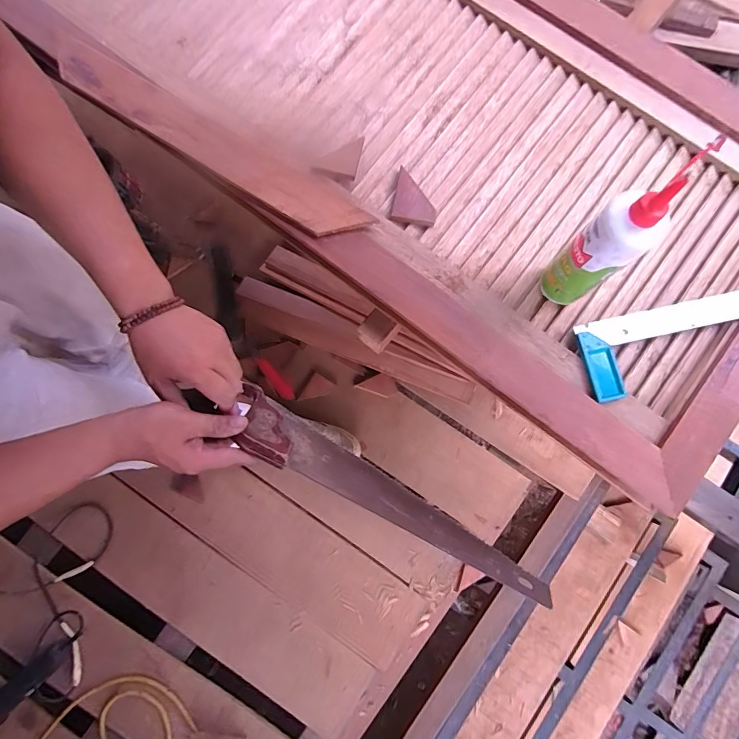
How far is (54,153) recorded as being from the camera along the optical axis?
0.35m

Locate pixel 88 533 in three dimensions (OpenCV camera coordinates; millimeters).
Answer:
(-682, 401, 1014)

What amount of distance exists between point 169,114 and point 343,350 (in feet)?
1.95

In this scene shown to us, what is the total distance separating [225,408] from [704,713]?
2010 mm

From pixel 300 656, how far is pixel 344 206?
100.0 cm

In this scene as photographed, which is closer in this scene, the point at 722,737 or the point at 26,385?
the point at 26,385

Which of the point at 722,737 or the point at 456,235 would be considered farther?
the point at 722,737

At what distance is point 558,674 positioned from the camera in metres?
1.20

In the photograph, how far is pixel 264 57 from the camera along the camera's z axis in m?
0.66

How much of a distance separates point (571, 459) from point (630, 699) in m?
0.95

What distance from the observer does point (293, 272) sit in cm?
109.4

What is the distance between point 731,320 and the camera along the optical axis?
0.56 meters

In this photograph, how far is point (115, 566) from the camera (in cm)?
101.1

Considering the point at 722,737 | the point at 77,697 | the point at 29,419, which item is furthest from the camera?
the point at 722,737

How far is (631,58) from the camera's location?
622mm

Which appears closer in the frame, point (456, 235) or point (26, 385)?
point (26, 385)

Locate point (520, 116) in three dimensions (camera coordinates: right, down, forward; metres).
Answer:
(0.236, -0.395, 0.646)

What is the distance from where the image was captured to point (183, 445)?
41.3cm

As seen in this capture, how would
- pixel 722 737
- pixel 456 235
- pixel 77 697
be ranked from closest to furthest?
1. pixel 456 235
2. pixel 77 697
3. pixel 722 737

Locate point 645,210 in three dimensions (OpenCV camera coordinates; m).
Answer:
(0.270, -0.156, 0.402)

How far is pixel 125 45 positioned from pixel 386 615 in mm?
1216

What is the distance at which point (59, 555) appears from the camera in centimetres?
101.5

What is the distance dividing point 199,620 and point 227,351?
869mm
